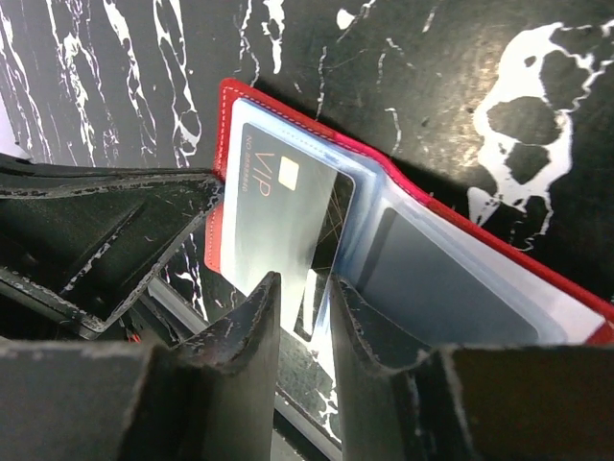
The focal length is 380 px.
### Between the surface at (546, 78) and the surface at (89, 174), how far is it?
16.3 centimetres.

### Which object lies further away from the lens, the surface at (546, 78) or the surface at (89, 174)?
The surface at (89, 174).

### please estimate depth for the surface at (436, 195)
11.7 centimetres.

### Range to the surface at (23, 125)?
41.5 centimetres.

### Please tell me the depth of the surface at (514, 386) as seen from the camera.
3.2 centimetres.

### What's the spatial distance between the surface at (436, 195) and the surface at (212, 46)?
11.7 centimetres.

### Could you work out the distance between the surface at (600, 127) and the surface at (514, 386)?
8.0 centimetres.

